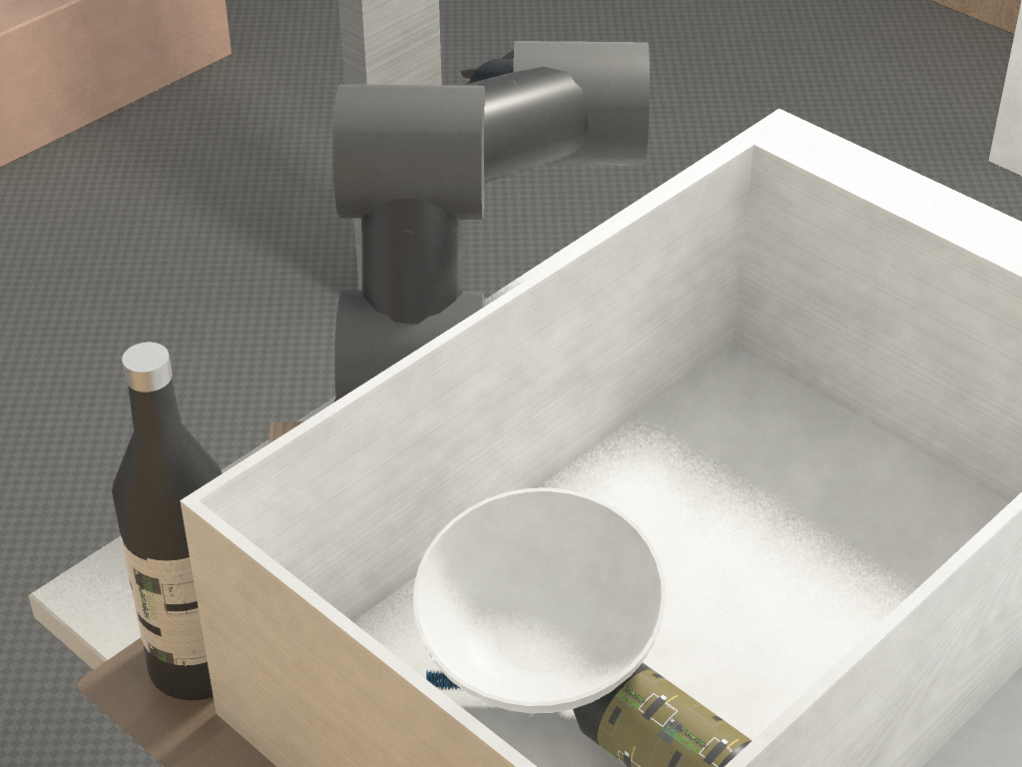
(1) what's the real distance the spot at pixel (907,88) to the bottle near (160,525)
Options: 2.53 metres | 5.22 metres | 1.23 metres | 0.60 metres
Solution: 2.53 metres
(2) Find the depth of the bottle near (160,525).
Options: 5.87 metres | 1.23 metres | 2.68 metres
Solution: 1.23 metres
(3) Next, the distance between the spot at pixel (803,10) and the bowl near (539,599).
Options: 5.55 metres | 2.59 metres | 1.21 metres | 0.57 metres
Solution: 2.59 metres
